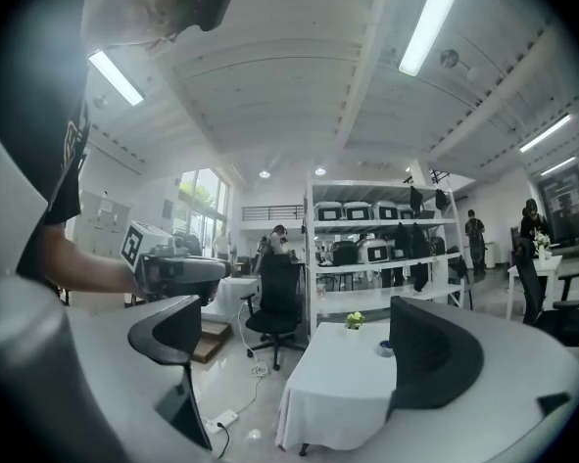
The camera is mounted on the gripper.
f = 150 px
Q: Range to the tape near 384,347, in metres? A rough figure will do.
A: Around 0.54 metres.
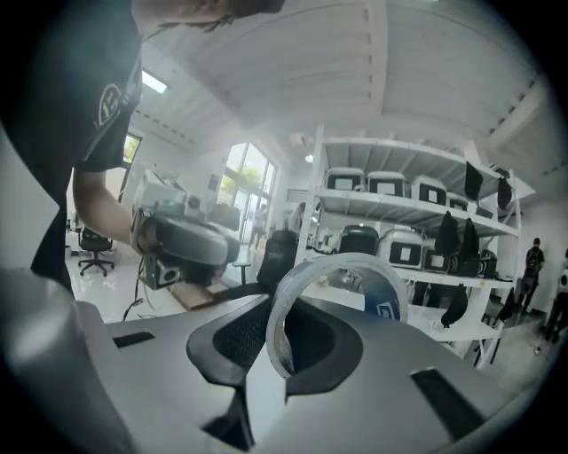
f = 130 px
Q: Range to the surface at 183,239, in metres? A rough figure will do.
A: Around 0.11 metres.
